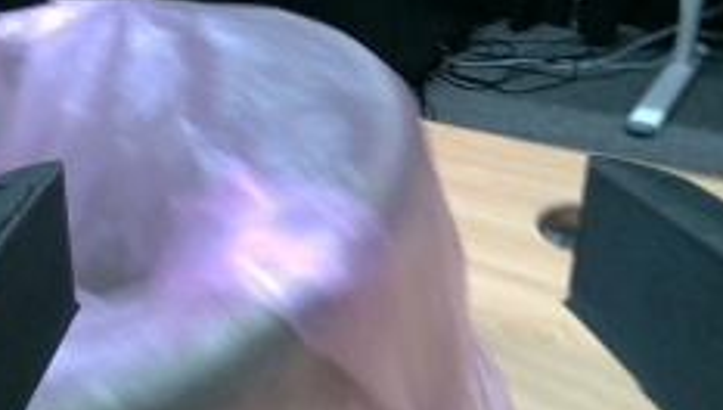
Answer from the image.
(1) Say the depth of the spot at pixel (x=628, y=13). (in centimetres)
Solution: 211 cm.
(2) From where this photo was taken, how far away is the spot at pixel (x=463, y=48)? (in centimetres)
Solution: 218 cm.
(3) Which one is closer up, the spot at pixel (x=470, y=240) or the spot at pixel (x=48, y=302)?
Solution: The spot at pixel (x=48, y=302).
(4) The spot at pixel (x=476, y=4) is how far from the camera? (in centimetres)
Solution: 219 cm.
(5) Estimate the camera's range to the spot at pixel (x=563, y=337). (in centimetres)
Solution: 37 cm.
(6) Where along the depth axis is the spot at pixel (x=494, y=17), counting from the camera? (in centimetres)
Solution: 229 cm.
